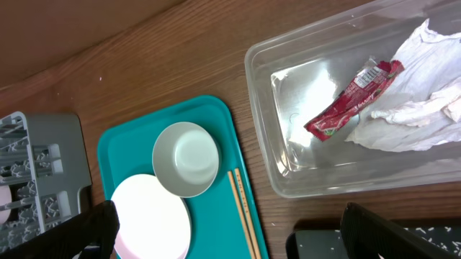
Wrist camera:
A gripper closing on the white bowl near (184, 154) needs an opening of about 11.3 centimeters.
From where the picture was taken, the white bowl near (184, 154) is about 41.9 centimeters away.
